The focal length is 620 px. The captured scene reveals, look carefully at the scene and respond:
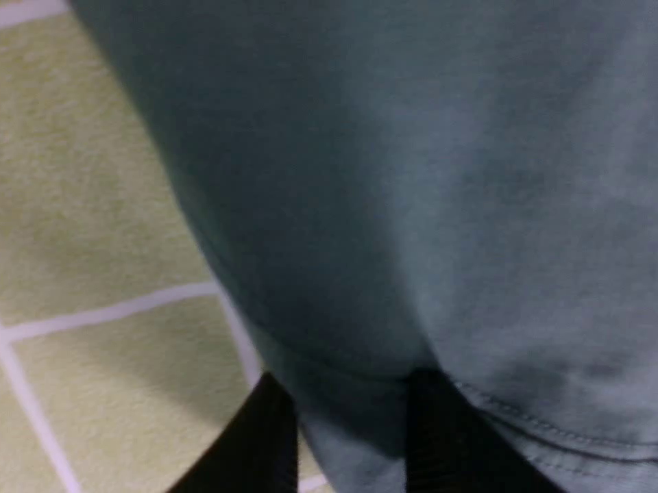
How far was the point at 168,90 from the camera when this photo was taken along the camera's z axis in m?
0.09

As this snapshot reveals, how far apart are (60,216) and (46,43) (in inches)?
1.00

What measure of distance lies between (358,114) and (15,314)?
0.06 metres

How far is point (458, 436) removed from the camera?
0.09 m

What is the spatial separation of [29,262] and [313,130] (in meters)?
0.05

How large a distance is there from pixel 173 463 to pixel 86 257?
1.80 inches

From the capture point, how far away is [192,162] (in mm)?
92

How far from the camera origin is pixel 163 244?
0.328ft

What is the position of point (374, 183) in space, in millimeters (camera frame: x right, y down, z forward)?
(7, -10, 96)

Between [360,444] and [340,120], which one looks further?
[360,444]

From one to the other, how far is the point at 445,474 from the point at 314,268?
37 mm

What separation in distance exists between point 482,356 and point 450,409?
0.02m

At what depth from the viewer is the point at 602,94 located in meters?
0.10

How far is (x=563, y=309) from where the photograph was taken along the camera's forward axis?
0.11 meters

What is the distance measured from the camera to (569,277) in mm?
109

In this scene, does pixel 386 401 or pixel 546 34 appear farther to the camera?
pixel 386 401

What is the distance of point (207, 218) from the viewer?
0.10 meters

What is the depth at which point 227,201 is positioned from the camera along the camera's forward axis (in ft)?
0.31

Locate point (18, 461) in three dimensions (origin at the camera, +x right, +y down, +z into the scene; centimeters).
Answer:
(-5.7, 4.0, 11.4)

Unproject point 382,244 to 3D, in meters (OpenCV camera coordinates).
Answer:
(0.009, 0.000, 0.101)

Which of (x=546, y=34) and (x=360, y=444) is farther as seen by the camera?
(x=360, y=444)
